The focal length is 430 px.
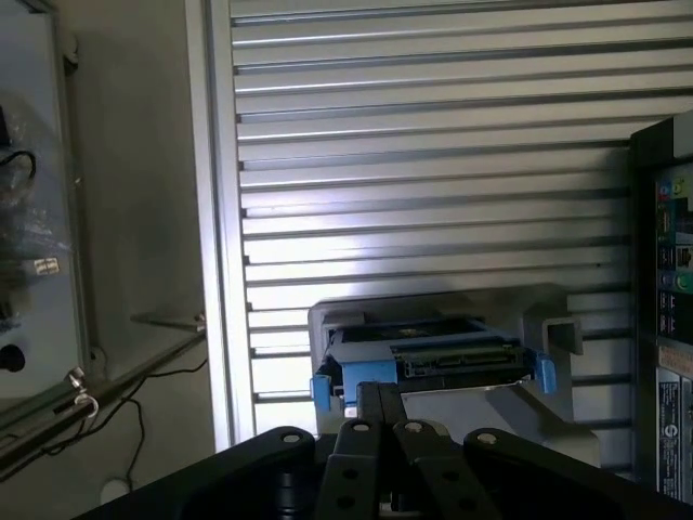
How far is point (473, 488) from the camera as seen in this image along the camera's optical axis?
0.08m

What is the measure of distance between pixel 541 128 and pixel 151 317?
1148 millimetres

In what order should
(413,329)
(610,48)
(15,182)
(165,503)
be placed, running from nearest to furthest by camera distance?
(165,503) → (413,329) → (610,48) → (15,182)

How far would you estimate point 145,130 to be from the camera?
118.9cm

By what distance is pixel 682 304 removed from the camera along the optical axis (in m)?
0.31

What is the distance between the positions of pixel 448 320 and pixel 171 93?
115.8 centimetres

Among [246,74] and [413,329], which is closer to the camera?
[413,329]

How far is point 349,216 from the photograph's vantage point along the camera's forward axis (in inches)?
14.12

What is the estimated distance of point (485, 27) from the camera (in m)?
0.35

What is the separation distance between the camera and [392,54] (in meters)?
0.35

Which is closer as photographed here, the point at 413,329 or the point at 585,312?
the point at 413,329

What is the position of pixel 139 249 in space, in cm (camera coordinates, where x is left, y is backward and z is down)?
(58.5, -119.9, -4.3)

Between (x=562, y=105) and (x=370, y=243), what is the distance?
19.5cm

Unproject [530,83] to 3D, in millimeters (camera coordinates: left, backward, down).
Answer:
(-152, -349, -150)

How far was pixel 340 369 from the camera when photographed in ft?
0.69

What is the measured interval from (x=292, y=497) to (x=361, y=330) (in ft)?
0.69

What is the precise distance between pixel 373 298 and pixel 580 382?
0.19 m

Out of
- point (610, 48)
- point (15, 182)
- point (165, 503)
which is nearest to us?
point (165, 503)

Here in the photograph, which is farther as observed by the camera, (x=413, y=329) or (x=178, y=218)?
(x=178, y=218)

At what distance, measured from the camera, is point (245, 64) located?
14.11 inches

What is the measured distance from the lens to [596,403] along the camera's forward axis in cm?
36.2

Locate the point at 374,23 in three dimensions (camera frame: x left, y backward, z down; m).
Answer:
(-0.023, -0.352, -0.201)

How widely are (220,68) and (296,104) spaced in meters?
0.07
